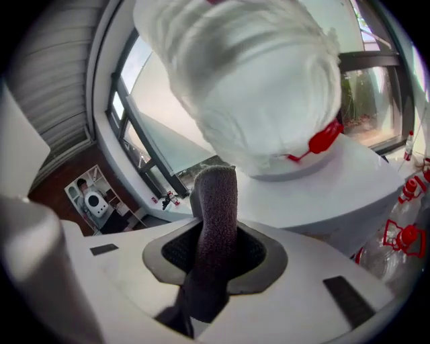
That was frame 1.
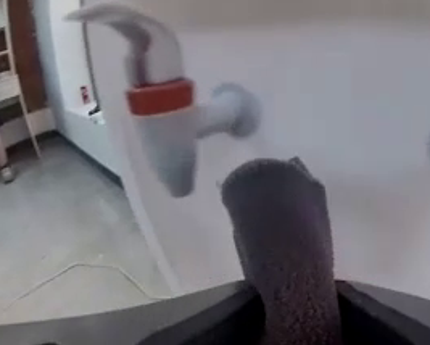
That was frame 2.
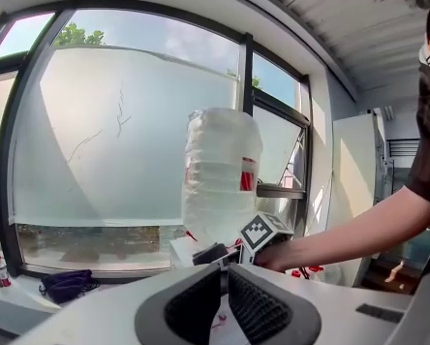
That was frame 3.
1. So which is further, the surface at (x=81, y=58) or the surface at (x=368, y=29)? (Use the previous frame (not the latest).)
The surface at (x=81, y=58)
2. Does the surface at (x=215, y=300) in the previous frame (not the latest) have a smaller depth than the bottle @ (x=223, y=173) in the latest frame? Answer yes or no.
Yes
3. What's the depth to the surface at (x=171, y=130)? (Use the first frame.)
39.1 inches
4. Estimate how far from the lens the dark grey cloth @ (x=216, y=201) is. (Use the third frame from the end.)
3.1 inches
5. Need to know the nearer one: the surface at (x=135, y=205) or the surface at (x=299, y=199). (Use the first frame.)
The surface at (x=299, y=199)
